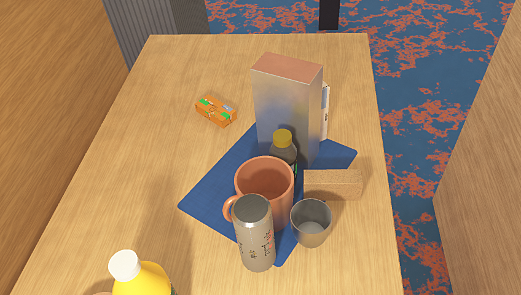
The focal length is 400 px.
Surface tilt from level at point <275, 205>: 88 degrees
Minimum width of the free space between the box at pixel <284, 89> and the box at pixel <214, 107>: 9.3 cm
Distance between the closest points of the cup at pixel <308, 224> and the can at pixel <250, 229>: 3.1 cm
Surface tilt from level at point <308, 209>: 84 degrees
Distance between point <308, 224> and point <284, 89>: 21.7 cm
